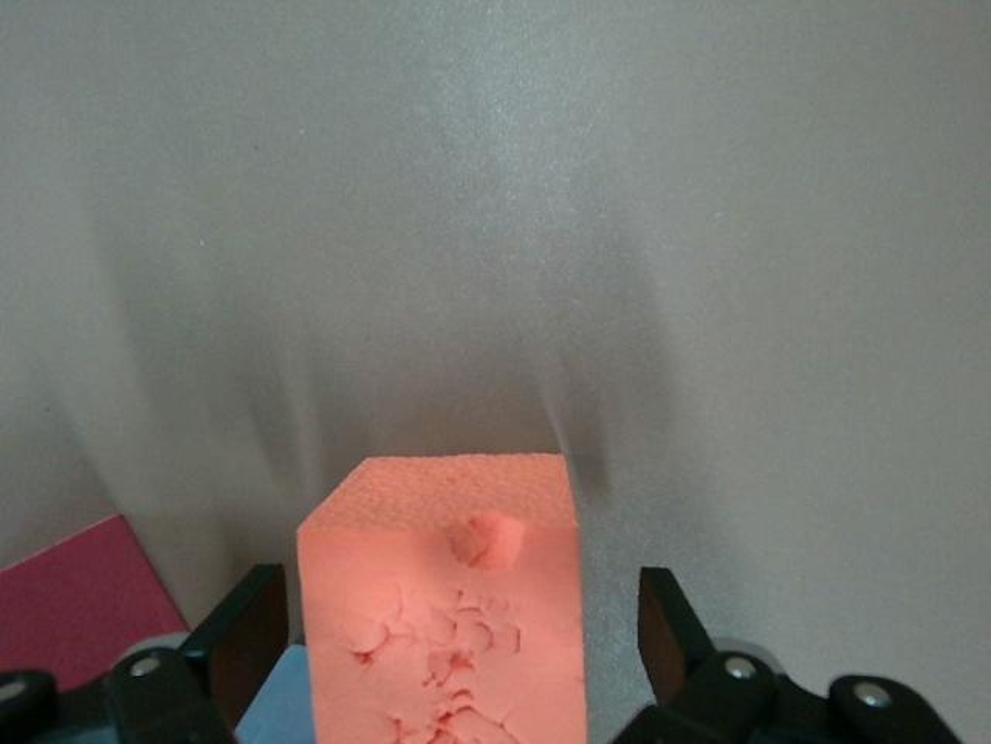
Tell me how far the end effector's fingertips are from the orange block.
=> 4.1 cm.
